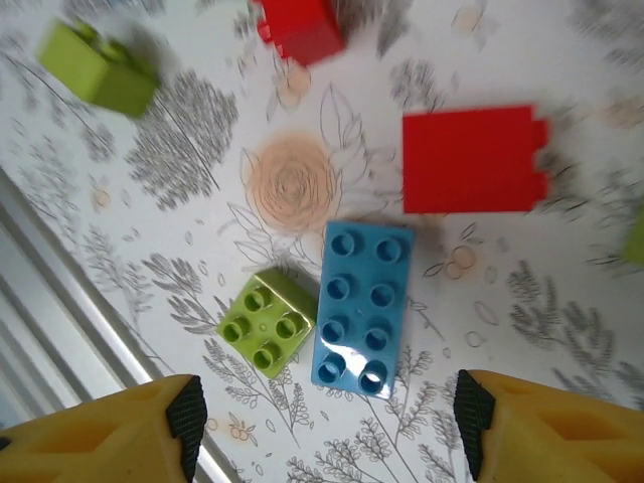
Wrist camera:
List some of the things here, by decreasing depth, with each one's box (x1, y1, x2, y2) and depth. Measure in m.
green toy brick: [217, 269, 317, 378], 0.153 m
green toy brick: [39, 21, 159, 117], 0.152 m
blue toy brick: [312, 221, 415, 398], 0.143 m
red toy brick: [255, 0, 346, 66], 0.134 m
red toy brick: [403, 106, 548, 213], 0.117 m

